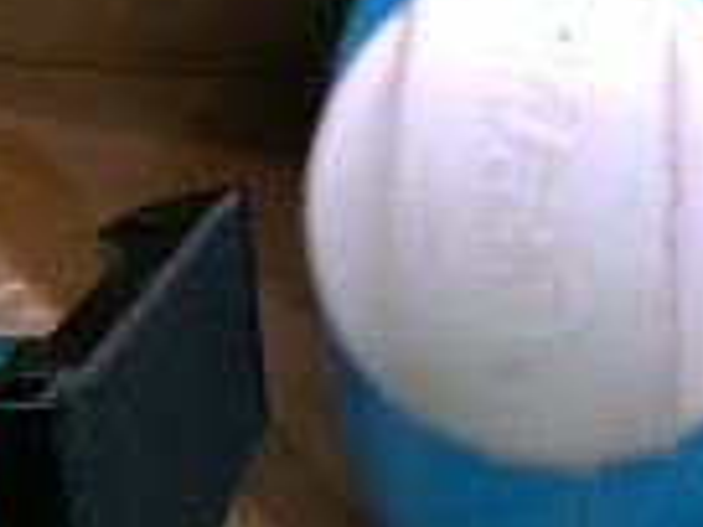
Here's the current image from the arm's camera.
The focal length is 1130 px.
Operator: The spot at x=64, y=69 is how far from the camera? A rough figure will do.
Robot: Depth: 0.17m.
Operator: Depth estimate for the spot at x=80, y=74, please. A rough figure will do.
Robot: Close to 0.17m.
Operator: Tell me the distance from the camera to the spot at x=121, y=333. A rough figure will do.
Robot: I'd estimate 0.08m.
Operator: Quick one: the spot at x=105, y=167 nearer the lens than the spot at x=199, y=12? Answer yes or no.
Robot: Yes.
Operator: how far away is the spot at x=100, y=111 from the camera in this shot
A rough figure will do.
Robot: Depth: 0.17m.
Operator: Say the depth of the spot at x=64, y=74. A rough figure will do.
Robot: 0.17m, roughly.
